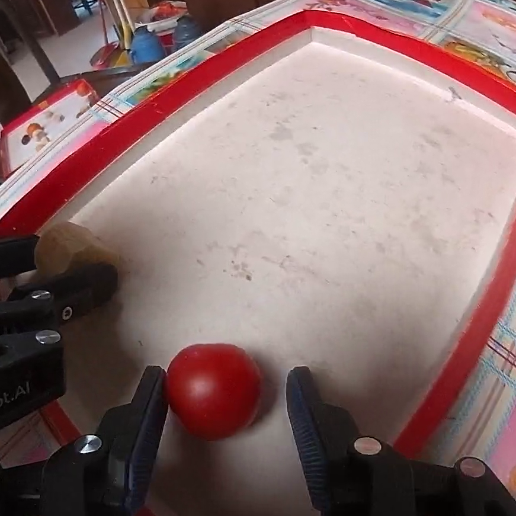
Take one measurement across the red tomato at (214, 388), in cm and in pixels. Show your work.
Actual span ≈ 3.1 cm
Opposite edges: (214, 343), (214, 441)
Span in the image = 441 − 343 = 98 px
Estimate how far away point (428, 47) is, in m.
0.178
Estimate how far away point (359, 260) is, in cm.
14.6
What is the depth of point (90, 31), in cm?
239.7
